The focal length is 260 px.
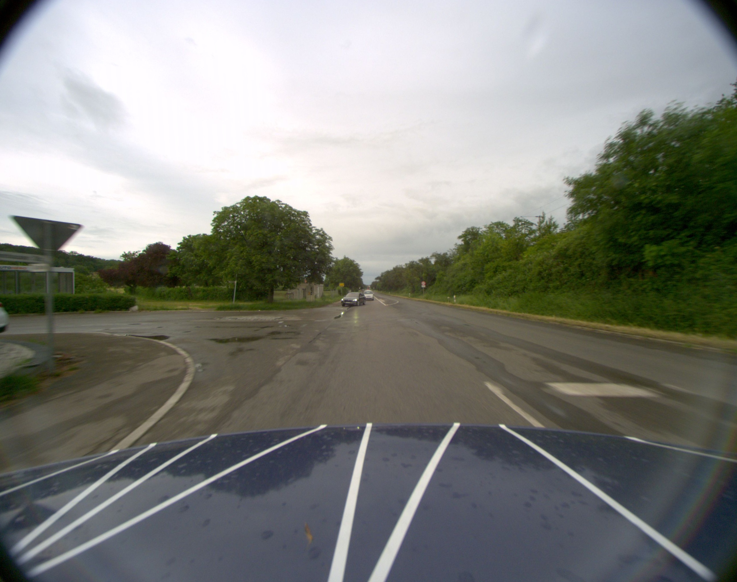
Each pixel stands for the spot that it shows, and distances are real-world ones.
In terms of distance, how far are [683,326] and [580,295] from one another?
21.1 feet

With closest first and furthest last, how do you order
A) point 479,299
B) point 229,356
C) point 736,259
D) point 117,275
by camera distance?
point 229,356
point 736,259
point 479,299
point 117,275

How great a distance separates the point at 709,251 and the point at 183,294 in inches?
1959

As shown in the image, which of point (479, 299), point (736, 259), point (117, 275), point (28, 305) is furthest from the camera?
point (117, 275)

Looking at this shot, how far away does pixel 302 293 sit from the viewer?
160 feet

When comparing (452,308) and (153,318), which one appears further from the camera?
(452,308)

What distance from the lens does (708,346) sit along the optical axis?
729 centimetres

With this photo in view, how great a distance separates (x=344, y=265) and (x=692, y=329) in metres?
59.5

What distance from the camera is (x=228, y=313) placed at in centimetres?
1890

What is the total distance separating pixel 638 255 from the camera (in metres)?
11.3

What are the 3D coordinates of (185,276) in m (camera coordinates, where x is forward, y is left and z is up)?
(41.37, 29.47, 2.82)

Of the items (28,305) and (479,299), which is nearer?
(28,305)

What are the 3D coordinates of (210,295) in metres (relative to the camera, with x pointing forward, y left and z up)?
(38.43, 23.64, -0.18)

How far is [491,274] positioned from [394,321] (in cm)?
1821

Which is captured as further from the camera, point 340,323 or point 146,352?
point 340,323

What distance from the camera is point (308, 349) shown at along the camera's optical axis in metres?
7.61

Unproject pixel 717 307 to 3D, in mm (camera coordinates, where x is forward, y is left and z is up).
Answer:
(8617, -11573, -453)

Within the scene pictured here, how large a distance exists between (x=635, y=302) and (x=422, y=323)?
8.93 m

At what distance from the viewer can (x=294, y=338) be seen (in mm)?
9477

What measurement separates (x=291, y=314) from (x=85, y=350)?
11.0m

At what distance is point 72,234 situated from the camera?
16.5 ft

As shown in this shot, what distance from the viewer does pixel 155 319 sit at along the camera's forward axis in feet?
48.9

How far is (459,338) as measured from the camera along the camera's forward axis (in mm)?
8807
